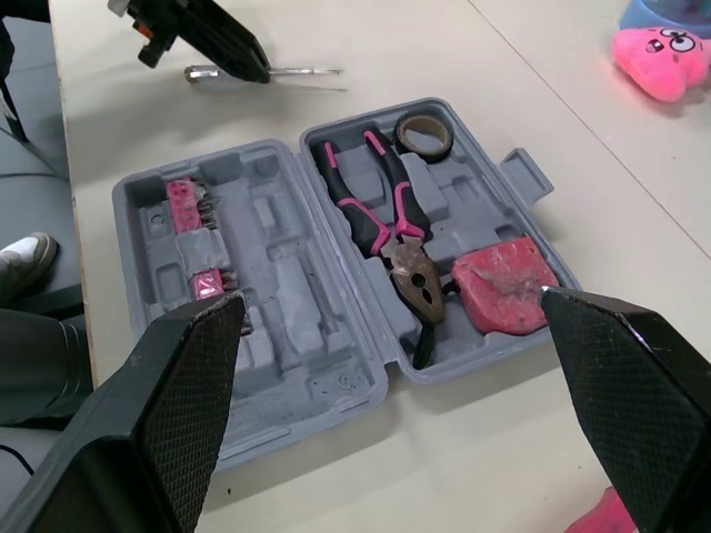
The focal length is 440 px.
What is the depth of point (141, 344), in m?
0.071
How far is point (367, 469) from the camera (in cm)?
22.4
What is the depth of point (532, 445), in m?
0.228
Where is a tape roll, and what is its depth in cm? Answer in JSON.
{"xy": [418, 132], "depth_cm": 33.1}
